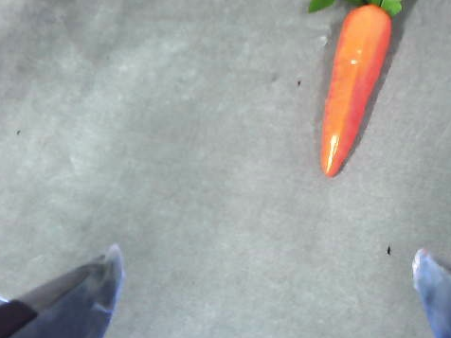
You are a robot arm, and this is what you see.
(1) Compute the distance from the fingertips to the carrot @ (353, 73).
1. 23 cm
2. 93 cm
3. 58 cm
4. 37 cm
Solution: 1
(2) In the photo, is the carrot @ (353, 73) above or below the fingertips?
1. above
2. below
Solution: 1
